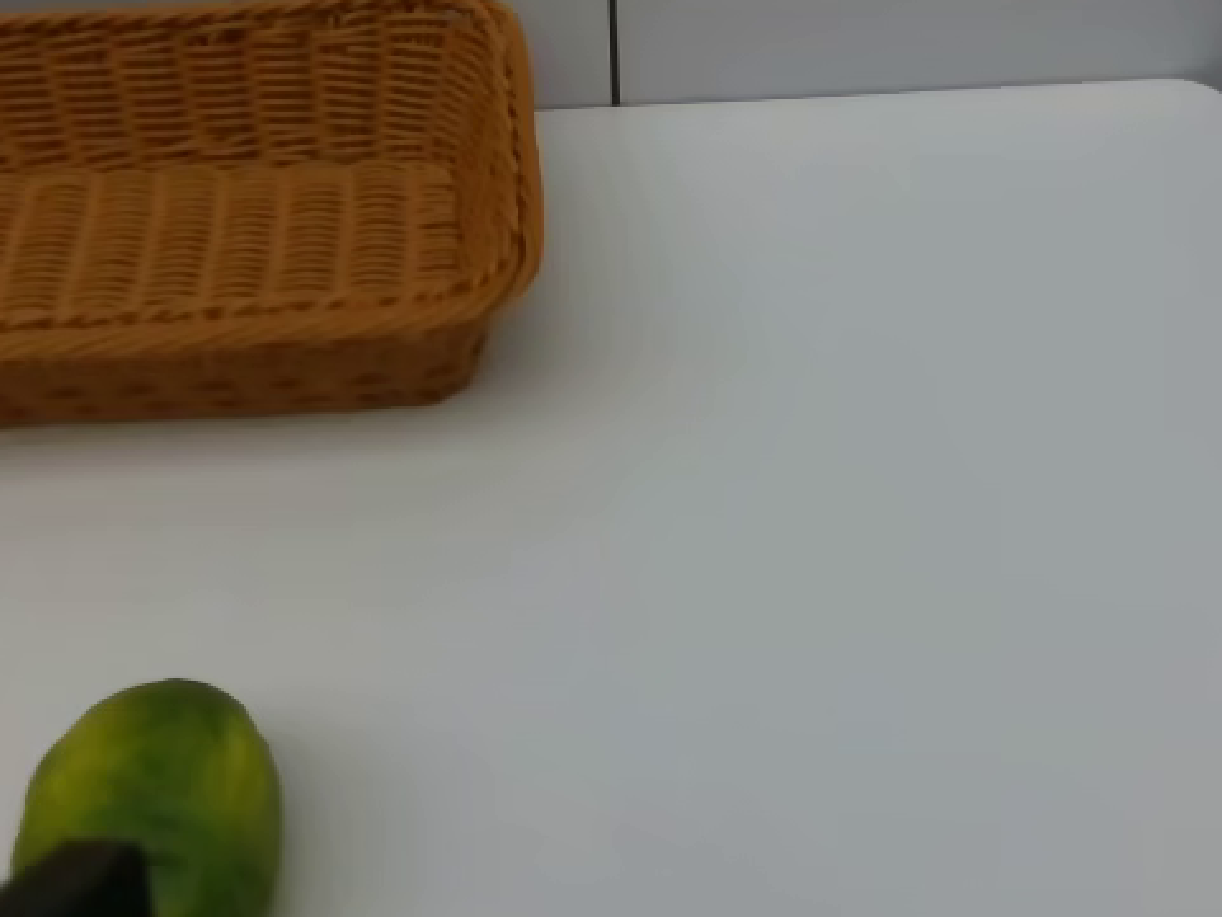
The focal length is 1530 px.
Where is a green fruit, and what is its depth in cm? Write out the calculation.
Location: (163, 768)
Opposite edges: (60, 739), (273, 890)
Size in the image = √((273 − 60)² + (890 − 739)²) = 261 px
True size ≈ 6.5 cm
Distance = focal length × true size ÷ size in the image = 1530 × 6.5 ÷ 261 = 38.1 cm
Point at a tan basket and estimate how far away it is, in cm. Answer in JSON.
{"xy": [237, 207], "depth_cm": 60.4}
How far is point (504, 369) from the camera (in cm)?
56.0
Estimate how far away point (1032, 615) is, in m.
0.477
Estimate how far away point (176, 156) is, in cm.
62.0
